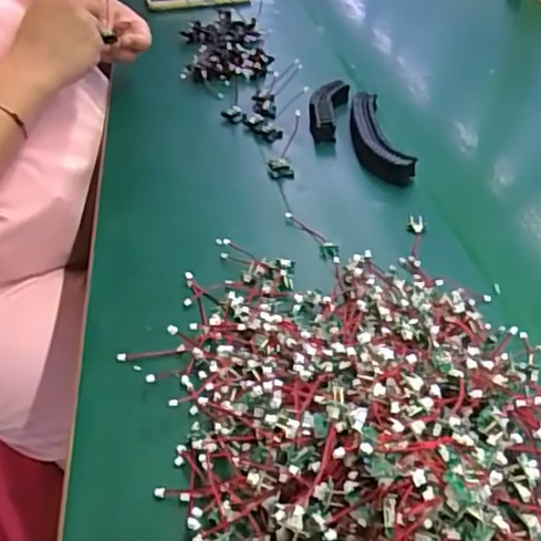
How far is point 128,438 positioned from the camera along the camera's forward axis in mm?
399

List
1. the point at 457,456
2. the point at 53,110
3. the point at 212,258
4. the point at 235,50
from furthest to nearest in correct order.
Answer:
the point at 235,50 > the point at 53,110 > the point at 212,258 > the point at 457,456

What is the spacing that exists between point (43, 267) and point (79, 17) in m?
0.259

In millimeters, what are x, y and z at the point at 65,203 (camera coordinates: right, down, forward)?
(-215, -71, 669)

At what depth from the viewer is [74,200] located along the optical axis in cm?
67.7

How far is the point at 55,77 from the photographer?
1.975 feet

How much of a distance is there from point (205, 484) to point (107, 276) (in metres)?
0.206

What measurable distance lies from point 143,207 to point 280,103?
223 mm

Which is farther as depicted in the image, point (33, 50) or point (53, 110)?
point (53, 110)

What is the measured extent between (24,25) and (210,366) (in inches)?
16.34

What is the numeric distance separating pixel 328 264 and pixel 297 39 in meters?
0.707

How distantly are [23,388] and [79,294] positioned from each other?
0.115m

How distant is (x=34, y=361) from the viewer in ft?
2.150

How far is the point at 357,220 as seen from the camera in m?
0.589

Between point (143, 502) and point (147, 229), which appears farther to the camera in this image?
point (147, 229)

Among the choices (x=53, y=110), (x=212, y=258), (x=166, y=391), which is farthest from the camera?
(x=53, y=110)

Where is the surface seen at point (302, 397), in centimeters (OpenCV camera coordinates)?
(1.8, 7.1, 37.4)

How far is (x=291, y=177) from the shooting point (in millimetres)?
627

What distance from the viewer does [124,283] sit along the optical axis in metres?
0.495

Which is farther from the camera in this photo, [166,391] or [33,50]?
[33,50]

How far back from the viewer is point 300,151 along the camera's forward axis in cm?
68.0

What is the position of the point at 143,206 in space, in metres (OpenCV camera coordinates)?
(-0.119, -0.060, 0.603)

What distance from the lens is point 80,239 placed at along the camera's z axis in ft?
2.256
